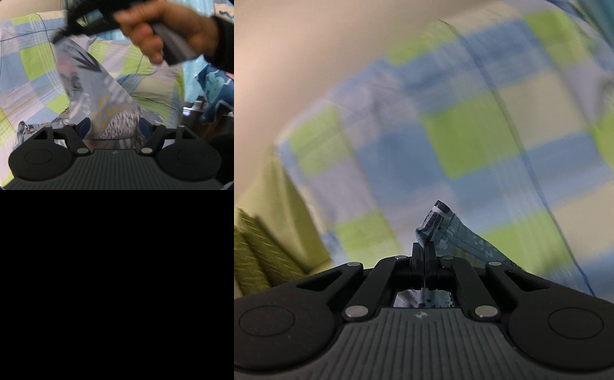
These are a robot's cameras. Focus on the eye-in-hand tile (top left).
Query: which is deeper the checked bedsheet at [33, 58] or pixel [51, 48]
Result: Pixel [51, 48]
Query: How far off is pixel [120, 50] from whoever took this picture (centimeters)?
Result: 55.1 centimeters
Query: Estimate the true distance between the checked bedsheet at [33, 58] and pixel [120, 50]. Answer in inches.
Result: 17.0 inches
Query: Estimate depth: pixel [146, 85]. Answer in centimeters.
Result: 42.3 centimeters
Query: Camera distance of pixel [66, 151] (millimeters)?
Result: 57 millimeters
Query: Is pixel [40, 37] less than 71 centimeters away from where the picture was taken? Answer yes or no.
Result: Yes
